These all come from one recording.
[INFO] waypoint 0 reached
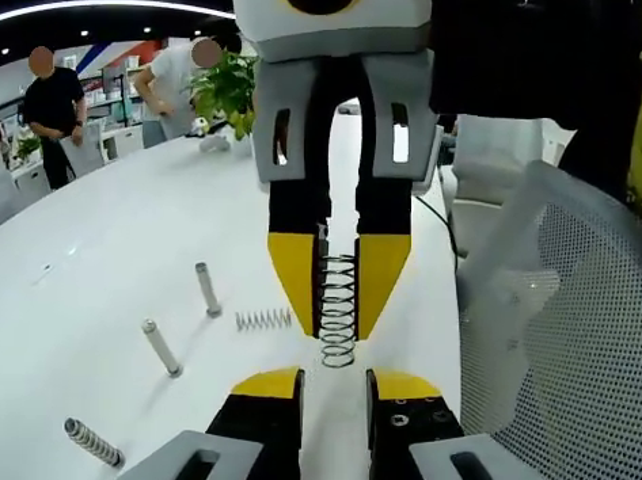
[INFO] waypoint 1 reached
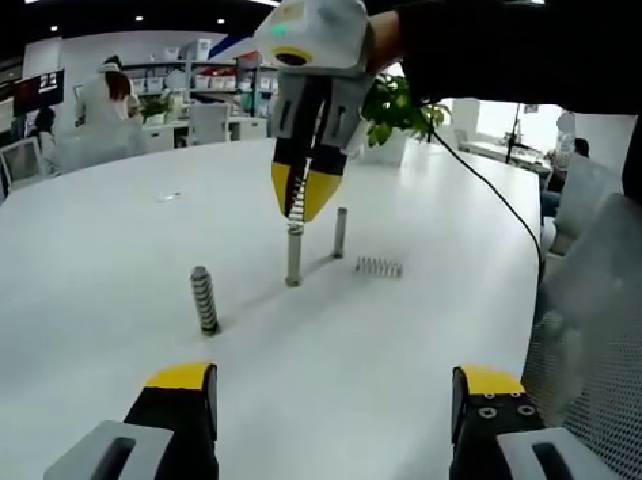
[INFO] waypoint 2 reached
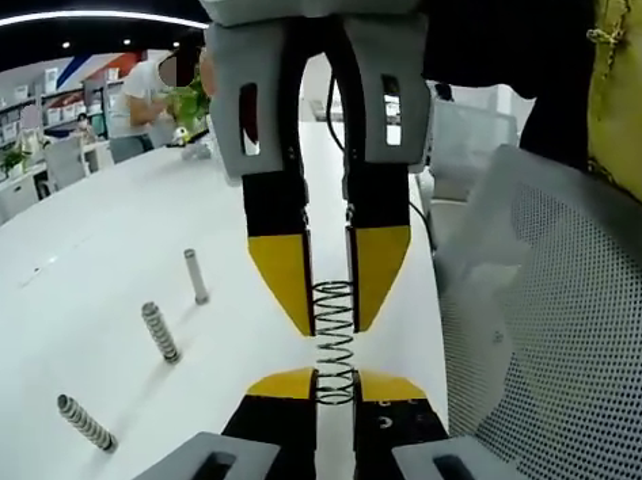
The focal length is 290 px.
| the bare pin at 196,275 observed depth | 25.7 cm |
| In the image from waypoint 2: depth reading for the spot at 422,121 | 9.3 cm |
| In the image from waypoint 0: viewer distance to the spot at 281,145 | 12.1 cm |
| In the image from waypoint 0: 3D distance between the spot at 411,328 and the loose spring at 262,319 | 14.1 cm |
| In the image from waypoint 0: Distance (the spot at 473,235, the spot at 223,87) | 100.6 cm |
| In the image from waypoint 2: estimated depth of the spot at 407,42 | 8.4 cm |
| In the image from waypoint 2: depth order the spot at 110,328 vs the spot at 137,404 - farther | the spot at 110,328 |
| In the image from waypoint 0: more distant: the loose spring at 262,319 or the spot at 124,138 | the spot at 124,138 |
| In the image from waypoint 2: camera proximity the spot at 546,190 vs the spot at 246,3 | the spot at 246,3 |
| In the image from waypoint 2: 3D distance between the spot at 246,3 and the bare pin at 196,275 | 23.9 cm |
